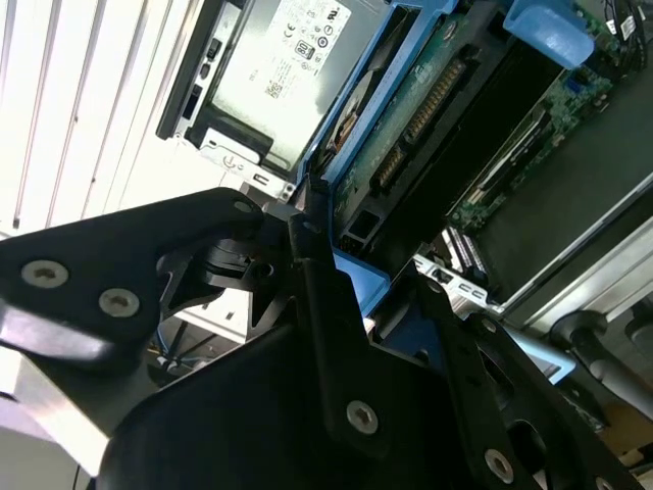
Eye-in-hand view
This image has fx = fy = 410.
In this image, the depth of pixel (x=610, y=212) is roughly 320 millimeters.
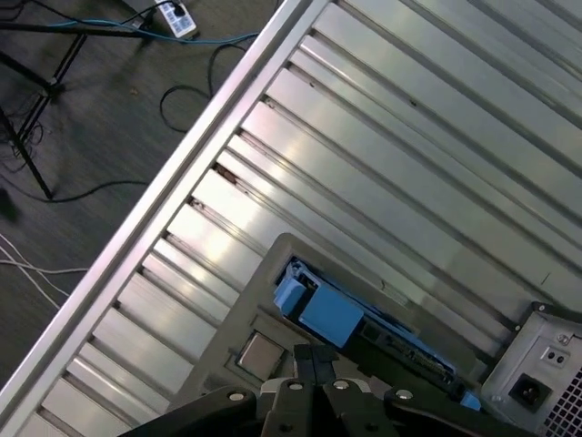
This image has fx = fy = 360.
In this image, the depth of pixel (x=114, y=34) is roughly 1108 millimeters.
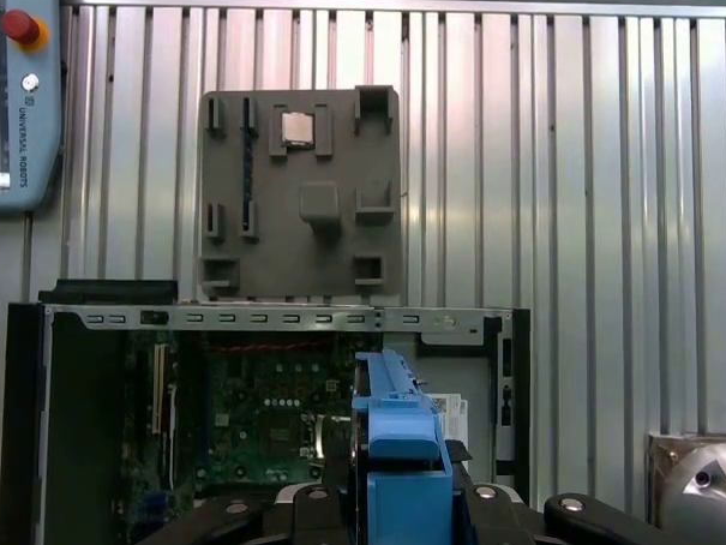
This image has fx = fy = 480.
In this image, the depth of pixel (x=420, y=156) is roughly 516 millimeters.
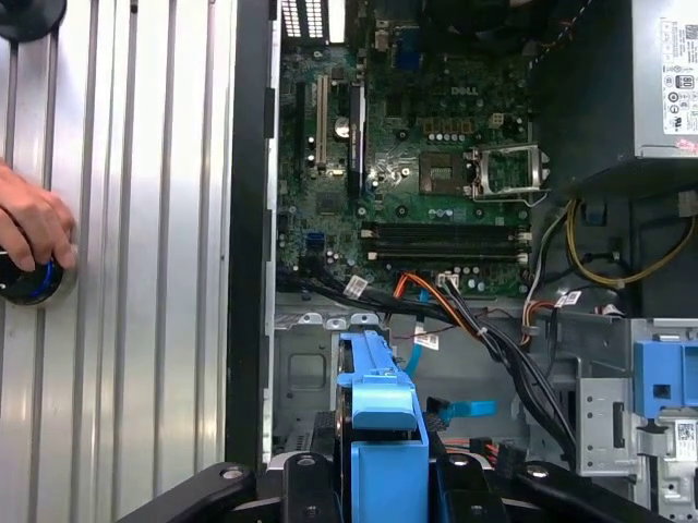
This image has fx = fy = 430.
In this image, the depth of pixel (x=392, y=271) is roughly 407 millimeters.
